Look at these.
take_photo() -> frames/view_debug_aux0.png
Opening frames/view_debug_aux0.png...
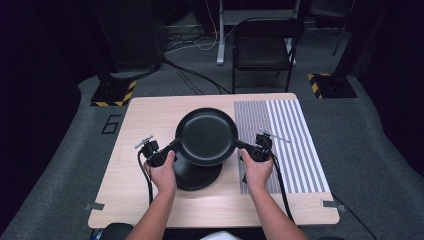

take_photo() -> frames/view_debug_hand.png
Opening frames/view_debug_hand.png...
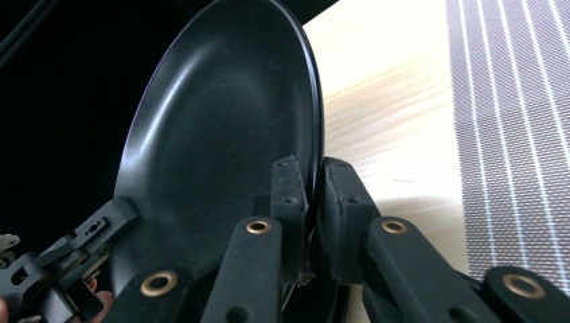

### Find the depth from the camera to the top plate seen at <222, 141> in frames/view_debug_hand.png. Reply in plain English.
The z-distance from the camera to the top plate seen at <222, 141> in frames/view_debug_hand.png is 201 mm.

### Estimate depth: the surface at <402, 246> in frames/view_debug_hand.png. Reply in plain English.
The camera depth at the surface at <402, 246> in frames/view_debug_hand.png is 62 mm.

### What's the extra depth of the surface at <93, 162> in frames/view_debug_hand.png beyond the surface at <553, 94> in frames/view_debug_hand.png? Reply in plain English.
Relative to the camera, the surface at <93, 162> in frames/view_debug_hand.png is deeper than the surface at <553, 94> in frames/view_debug_hand.png by 1095 mm.

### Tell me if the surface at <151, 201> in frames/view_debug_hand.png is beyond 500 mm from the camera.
nope

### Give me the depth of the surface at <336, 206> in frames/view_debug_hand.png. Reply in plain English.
The surface at <336, 206> in frames/view_debug_hand.png appears at a camera distance of 78 mm.

